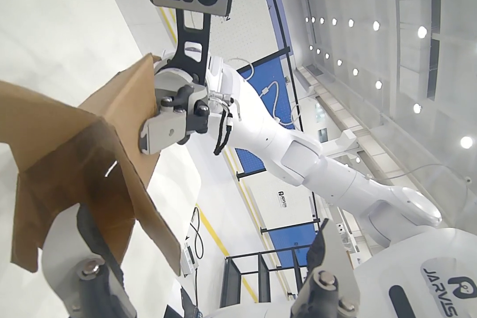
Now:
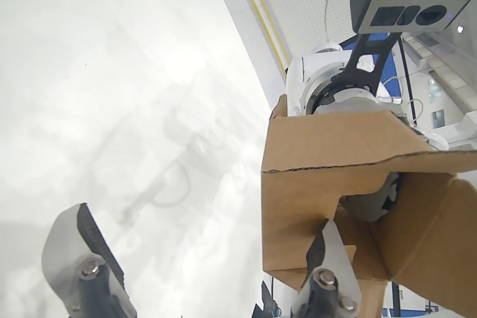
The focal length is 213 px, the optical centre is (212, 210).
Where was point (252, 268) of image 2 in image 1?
[158, 277]
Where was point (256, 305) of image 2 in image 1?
[177, 313]
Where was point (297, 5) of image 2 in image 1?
hidden
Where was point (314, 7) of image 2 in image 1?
[221, 31]
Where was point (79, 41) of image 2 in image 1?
out of view
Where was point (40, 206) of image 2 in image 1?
out of view
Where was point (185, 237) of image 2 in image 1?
hidden
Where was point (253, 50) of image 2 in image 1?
hidden
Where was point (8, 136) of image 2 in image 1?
out of view
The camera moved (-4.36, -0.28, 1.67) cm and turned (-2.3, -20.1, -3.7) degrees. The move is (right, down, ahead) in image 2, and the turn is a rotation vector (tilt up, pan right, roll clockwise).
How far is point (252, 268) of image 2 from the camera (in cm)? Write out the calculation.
Same point in image 1: (158, 277)
Lens distortion: small
With the camera's turn undone = (158, 277) rotated by (2.3, 20.1, 3.7) degrees = (230, 265)
Shift in x = 230 - 252 = -22 px
Pixels from centre = 230 - 212 = 18 px
Depth = (focal length * move right - pixels from centre * move ahead) / shift = (213 * (-4.36) - 18 * 1.67) / (-22) = (-928.68 - 30.06) / (-22) = -958.74 / (-22) = 43.6 cm
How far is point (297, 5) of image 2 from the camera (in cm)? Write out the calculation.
Same point in image 1: hidden, so can't triangulate
Depth: about 211.1 cm
